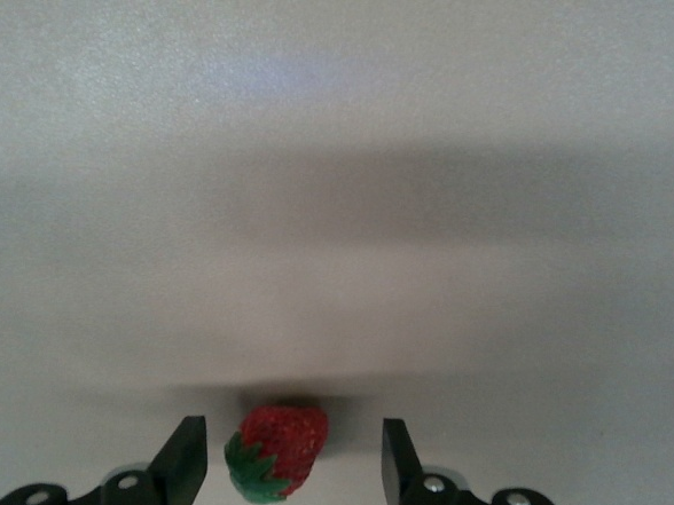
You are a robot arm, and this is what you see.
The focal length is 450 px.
> How far must I translate sideways so my jaws align with the strawberry in centimetres? Leave out the unit. Count right as positive.
-0.6
